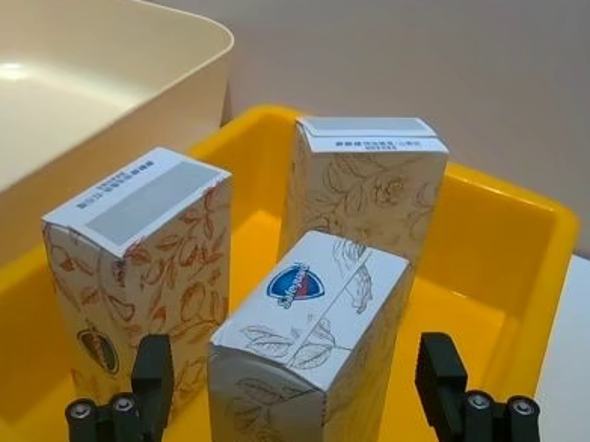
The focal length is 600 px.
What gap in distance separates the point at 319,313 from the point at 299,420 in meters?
0.028

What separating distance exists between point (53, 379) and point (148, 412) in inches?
4.58

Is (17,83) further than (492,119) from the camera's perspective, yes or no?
Yes

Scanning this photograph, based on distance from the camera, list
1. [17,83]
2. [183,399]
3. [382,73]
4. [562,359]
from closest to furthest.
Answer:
[183,399] → [562,359] → [382,73] → [17,83]

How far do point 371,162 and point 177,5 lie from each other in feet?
0.870

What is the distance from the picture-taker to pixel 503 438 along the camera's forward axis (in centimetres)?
14.4

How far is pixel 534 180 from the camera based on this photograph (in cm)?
38.4

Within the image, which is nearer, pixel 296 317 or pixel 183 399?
pixel 296 317

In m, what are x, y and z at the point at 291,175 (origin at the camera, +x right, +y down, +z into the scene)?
(-0.002, -0.021, 0.274)

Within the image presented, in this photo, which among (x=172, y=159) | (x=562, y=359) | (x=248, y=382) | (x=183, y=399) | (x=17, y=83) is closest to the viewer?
(x=248, y=382)

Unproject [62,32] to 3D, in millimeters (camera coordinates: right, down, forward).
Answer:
(-192, -155, 480)

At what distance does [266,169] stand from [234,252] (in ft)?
0.174

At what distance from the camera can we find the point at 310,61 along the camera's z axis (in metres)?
0.414

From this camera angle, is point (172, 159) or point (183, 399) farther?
point (183, 399)

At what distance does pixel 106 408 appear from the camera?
14.4 centimetres

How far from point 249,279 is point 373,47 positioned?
0.175m

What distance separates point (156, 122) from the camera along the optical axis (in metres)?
0.330

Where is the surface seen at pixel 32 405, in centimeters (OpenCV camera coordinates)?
(-10.8, 7.6, 23.5)

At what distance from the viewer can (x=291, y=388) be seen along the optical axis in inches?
5.72

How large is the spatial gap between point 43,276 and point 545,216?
22.7cm

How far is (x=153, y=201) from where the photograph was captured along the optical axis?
0.196m

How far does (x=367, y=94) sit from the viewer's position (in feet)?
1.333

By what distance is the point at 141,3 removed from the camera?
1.451 feet
